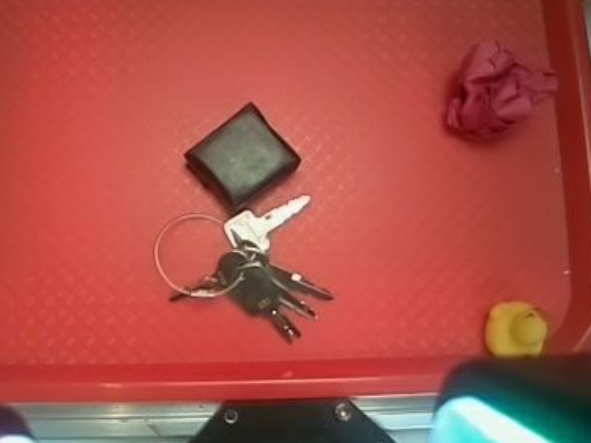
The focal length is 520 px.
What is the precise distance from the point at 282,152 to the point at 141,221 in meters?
0.09

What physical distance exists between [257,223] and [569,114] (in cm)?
20.0

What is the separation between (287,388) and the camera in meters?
0.28

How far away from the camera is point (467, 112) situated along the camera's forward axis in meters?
0.31

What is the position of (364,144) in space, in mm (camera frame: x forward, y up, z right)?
(317, 46, 41)

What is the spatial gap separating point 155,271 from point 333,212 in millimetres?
109

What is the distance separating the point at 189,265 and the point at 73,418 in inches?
4.48

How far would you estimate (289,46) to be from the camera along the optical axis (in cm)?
32.2

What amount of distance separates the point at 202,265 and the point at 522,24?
250 millimetres

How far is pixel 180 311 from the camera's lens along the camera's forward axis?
29.2 cm

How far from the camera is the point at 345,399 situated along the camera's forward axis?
27.9 centimetres

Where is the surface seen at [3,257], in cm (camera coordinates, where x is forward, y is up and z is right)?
(28.6, -2.0, -16.9)

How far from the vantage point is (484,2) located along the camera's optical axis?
1.107 ft

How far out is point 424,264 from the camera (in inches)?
12.22

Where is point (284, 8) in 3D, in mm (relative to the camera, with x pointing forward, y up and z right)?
(325, 131, -6)

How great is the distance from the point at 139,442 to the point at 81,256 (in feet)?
0.38

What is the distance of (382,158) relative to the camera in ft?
1.04

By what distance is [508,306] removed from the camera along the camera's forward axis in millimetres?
304
